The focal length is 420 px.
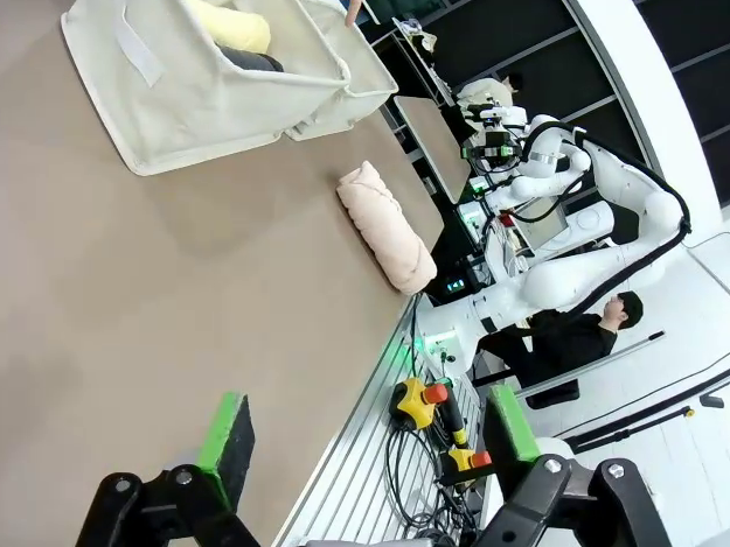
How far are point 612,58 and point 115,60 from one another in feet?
14.308

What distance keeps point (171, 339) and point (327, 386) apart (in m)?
0.189

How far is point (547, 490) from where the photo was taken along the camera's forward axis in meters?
0.088

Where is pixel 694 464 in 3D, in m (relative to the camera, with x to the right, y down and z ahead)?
(1.869, 1.068, 1.690)

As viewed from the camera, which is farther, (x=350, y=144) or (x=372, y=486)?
(x=350, y=144)

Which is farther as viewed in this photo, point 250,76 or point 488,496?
point 488,496

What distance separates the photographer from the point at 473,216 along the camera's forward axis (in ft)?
6.577

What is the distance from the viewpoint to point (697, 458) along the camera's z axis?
1705 mm

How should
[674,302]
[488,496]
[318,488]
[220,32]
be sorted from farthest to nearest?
[674,302] > [488,496] > [318,488] > [220,32]

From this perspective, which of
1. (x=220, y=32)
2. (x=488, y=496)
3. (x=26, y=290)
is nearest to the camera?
(x=26, y=290)

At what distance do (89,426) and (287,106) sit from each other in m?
0.353

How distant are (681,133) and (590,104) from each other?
1.003 m

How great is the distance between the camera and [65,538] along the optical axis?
163 millimetres

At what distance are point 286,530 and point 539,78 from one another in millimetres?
4387

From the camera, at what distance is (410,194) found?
0.989 m

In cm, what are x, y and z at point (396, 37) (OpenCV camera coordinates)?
(27.8, -206.7, 331.2)

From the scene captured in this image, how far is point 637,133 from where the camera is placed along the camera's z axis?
3.493m

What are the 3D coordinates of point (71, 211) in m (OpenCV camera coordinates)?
(-0.219, -0.048, 0.261)

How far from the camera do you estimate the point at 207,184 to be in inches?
16.06

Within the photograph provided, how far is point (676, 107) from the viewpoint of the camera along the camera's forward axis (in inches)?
122.96

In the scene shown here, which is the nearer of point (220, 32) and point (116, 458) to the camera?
point (116, 458)

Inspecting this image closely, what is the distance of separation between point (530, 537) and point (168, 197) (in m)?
0.375

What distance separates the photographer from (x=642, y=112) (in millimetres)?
3280
